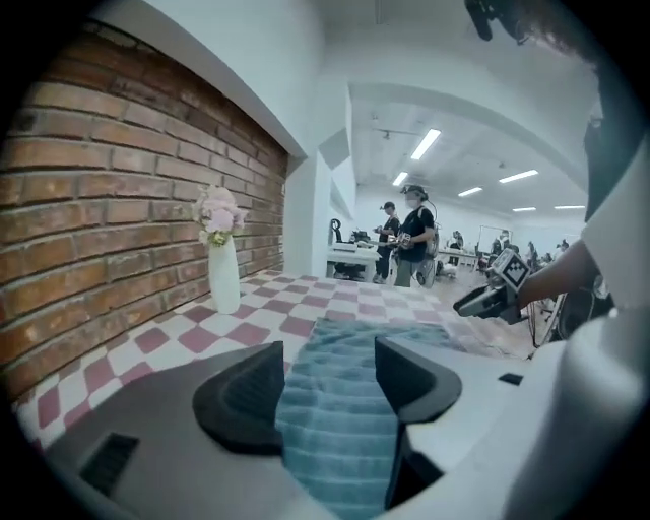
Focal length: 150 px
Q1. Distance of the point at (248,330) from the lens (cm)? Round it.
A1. Approximately 30 centimetres.

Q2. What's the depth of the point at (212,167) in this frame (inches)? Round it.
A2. Roughly 15 inches.

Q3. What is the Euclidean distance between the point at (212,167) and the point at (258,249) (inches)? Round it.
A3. Roughly 16 inches.

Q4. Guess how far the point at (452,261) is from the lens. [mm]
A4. Somewhere near 3697 millimetres.

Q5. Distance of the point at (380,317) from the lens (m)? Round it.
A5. The depth is 0.40 metres.

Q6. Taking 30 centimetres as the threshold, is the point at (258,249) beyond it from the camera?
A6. Yes

